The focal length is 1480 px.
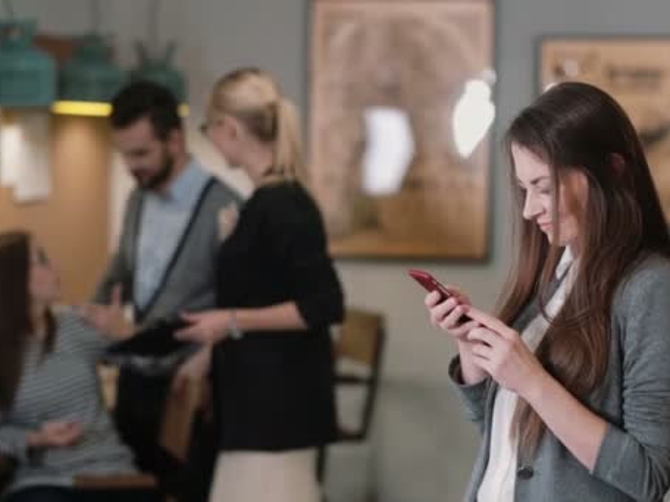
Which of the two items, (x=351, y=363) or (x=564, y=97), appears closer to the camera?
(x=564, y=97)

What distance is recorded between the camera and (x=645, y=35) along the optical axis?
17.3ft

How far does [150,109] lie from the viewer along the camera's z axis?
3.81 meters

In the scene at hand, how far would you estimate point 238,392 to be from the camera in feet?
11.2

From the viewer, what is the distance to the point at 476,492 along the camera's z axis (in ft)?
6.51

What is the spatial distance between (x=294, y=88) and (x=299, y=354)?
2.19 meters

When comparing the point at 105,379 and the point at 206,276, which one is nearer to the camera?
the point at 206,276

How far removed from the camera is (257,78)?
3.43m

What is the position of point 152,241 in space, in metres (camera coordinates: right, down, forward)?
(-0.49, -0.03, 3.94)

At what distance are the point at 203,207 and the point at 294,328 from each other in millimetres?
618

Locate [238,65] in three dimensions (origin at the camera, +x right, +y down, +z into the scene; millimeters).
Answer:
(-353, -682, 5443)

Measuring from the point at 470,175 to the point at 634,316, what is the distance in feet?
11.9

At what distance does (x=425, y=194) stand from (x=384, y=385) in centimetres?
73

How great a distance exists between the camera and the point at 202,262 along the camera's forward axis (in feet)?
12.6

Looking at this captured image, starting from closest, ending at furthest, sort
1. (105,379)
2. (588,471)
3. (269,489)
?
(588,471) → (269,489) → (105,379)

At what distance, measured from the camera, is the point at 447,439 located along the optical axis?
5503 millimetres

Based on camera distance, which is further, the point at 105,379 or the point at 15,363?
the point at 105,379

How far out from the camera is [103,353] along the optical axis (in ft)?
12.4

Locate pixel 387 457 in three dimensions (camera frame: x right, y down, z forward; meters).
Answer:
(0.20, 0.77, 5.54)

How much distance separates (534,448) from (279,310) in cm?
146

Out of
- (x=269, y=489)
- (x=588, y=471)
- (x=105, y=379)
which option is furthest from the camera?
(x=105, y=379)

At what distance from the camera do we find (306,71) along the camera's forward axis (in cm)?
542

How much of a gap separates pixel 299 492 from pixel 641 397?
5.59 ft
